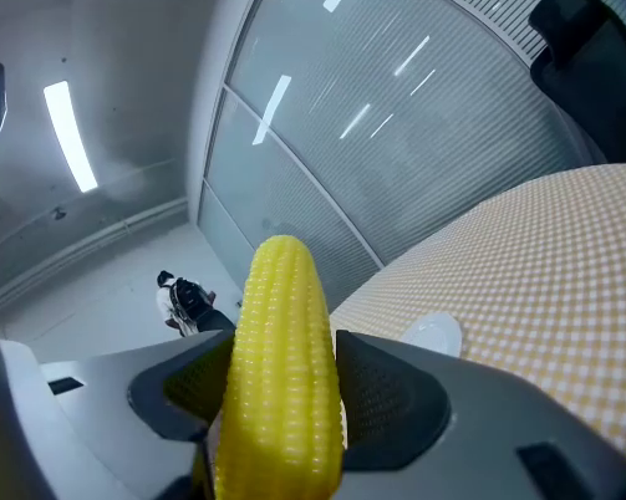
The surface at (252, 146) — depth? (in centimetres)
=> about 119.8 cm
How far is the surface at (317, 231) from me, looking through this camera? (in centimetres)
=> about 123.5 cm
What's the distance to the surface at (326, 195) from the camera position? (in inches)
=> about 41.8 in
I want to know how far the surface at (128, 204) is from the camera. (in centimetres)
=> about 199.3 cm
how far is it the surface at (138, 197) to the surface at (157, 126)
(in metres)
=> about 1.115 m
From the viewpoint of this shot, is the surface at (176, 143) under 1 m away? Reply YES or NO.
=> NO
